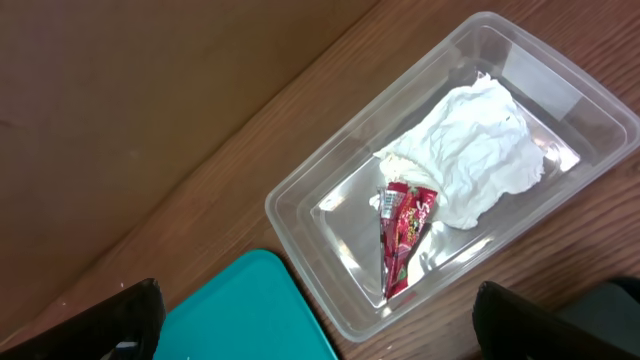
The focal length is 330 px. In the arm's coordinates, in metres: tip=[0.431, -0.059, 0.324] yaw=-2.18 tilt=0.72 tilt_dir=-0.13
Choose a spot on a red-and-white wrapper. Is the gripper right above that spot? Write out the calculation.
Red-and-white wrapper: at (402, 235)
Going straight down, the gripper lands at: (420, 257)
Gap right in the image ≈ -0.013 m
Gap up in the image ≈ 0.026 m
Image right, in the arm's axes = (cos(yaw), sin(yaw)) = (cos(-2.18), sin(-2.18)) = (-0.572, -0.820)
Image up, in the arm's axes = (-sin(yaw), cos(yaw)) = (0.820, -0.572)
Move = gap right × image right + gap up × image up = -0.013 × (-0.572, -0.820) + 0.026 × (0.820, -0.572) = (0.029, -0.004) m
New position = tip + move = (0.431, -0.059) + (0.029, -0.004) = (0.460, -0.063) m
Distance to move = √(0.029² + (-0.004)²) = 0.029 m
Lined up (within 0.02 m)? 0.029 ≥ 0.02, so no
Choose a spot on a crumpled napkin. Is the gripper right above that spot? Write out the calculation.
Crumpled napkin: at (470, 159)
Going straight down, the gripper lands at: (420, 257)
Gap right in the image ≈ 0.064 m
Gap up in the image ≈ 0.111 m
Image right, in the arm's axes = (cos(yaw), sin(yaw)) = (cos(-2.18), sin(-2.18)) = (-0.572, -0.820)
Image up, in the arm's axes = (-sin(yaw), cos(yaw)) = (0.820, -0.572)
Move = gap right × image right + gap up × image up = 0.064 × (-0.572, -0.820) + 0.111 × (0.820, -0.572) = (0.054, -0.116) m
New position = tip + move = (0.431, -0.059) + (0.054, -0.116) = (0.485, -0.175) m
Distance to move = √(0.054² + (-0.116)²) = 0.128 m
Lined up (within 0.02 m)? 0.128 ≥ 0.02, so no
